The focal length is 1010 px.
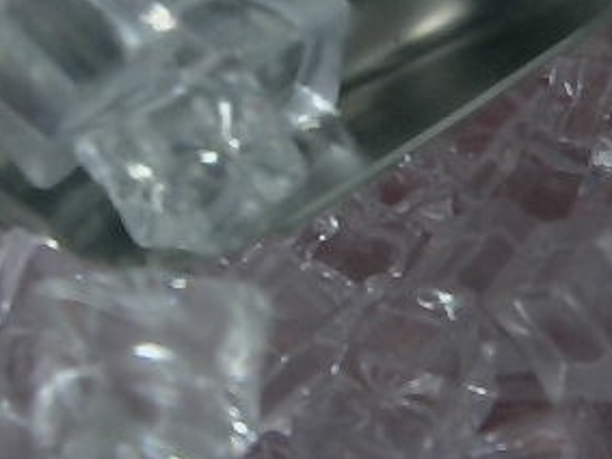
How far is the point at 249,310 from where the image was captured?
0.122 m

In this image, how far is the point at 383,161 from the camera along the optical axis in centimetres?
12.4

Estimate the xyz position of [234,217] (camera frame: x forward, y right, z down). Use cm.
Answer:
(11.9, -0.8, -0.1)

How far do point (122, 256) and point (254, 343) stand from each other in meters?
0.018

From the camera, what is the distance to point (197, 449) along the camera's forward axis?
0.118 meters

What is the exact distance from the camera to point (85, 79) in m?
0.122

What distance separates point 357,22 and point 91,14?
0.036 meters

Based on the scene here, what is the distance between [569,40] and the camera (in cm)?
13.5

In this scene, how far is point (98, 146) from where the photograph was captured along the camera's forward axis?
117 mm

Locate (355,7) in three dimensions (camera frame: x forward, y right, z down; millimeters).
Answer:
(138, 7, -31)

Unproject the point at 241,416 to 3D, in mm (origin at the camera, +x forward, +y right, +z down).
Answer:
(120, -7, 21)

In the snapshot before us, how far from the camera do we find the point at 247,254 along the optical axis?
12.9cm

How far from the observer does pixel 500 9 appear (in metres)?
0.139

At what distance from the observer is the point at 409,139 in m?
0.126
